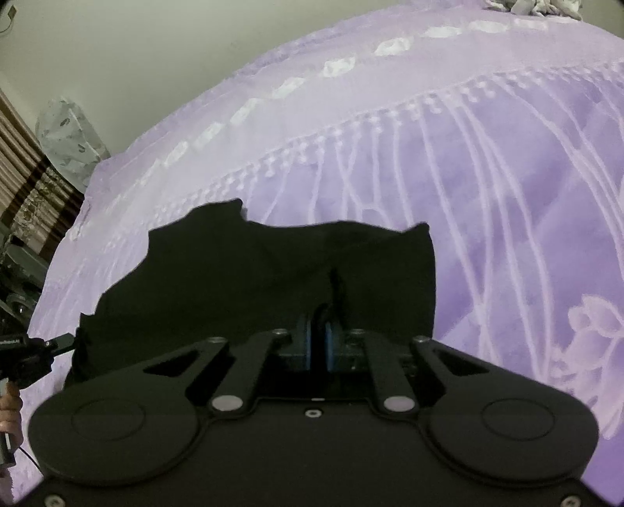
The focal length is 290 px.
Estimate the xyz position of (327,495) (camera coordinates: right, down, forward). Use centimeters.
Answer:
(0.2, 3.7, 3.3)

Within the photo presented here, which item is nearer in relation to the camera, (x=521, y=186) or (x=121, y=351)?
(x=521, y=186)

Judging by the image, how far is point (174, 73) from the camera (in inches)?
43.34

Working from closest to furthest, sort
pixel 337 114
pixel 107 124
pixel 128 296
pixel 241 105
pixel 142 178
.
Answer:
pixel 128 296, pixel 337 114, pixel 241 105, pixel 142 178, pixel 107 124

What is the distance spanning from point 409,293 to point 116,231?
22.59 inches

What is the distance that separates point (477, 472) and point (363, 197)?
217 mm

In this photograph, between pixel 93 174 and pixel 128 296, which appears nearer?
pixel 128 296

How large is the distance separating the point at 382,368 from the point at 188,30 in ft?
4.894

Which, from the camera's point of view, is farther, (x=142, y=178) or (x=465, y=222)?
(x=142, y=178)

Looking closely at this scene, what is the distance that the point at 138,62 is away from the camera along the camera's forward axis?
1.011 metres

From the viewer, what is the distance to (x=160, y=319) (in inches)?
9.24

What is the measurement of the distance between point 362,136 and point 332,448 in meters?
0.282

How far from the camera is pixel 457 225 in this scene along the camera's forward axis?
17.8 centimetres

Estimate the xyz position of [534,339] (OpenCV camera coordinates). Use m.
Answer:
(0.116, 0.045, 0.114)

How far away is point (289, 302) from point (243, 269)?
5.6 centimetres

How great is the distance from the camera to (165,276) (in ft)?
0.869

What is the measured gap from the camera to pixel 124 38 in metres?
0.891

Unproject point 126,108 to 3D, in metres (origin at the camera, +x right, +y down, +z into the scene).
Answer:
(-1.031, -0.797, 1.200)

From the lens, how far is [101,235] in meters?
0.546

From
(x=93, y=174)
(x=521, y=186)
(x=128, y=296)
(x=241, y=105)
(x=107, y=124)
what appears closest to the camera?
(x=521, y=186)

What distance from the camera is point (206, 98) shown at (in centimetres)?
70.4

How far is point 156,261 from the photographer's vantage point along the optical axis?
11.62 inches

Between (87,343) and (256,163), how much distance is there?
31.3 cm
